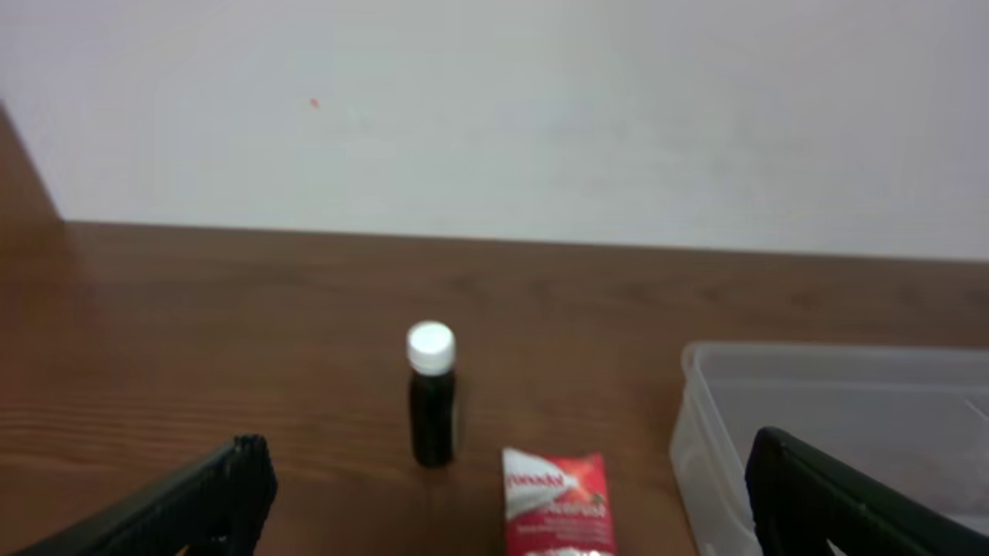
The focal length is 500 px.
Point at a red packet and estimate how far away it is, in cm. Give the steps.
Pixel: (557, 498)
Opposite edges: (504, 501), (609, 501)
Apparent span = 609 - 504 = 105 px
Physical span ≈ 6.7 cm
Depth = focal length * physical span / apparent span = 500 * 6.7 / 105 = 31.9 cm
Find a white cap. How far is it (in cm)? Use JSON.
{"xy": [431, 348], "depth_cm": 31.8}
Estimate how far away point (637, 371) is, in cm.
46.5
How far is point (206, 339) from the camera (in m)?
0.476
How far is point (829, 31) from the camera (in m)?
0.503
